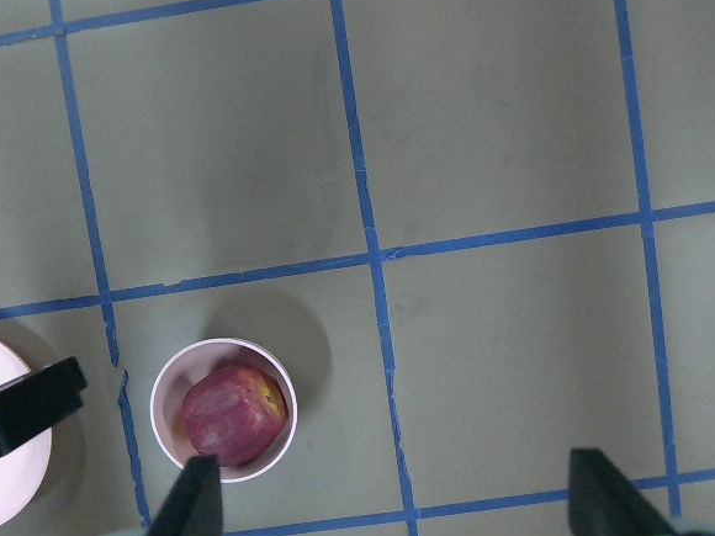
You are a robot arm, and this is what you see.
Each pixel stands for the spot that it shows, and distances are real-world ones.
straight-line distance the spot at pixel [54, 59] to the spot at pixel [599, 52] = 471 mm
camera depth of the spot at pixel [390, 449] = 523 mm
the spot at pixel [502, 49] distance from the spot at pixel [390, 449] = 365 mm
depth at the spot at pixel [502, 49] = 487 mm
